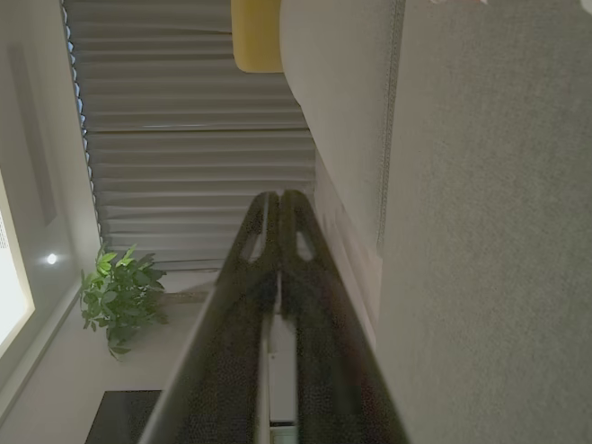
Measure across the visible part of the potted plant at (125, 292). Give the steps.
Actual span ~ 72.8 cm
Edges: (85, 323), (157, 269)
Span in pixels = sqrt((157 - 85)**2 + (323 - 269)**2) = 90 px
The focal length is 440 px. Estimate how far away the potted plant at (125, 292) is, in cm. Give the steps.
Distance = focal length * actual span / span in pixels = 440 * 72.8 / 90 = 355.9 cm
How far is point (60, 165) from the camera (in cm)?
386.1
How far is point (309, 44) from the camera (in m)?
1.17
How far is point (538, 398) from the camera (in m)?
0.19
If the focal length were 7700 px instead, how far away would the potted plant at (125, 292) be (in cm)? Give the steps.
Distance = focal length * actual span / span in pixels = 7700 * 72.8 / 90 = 6228.4 cm
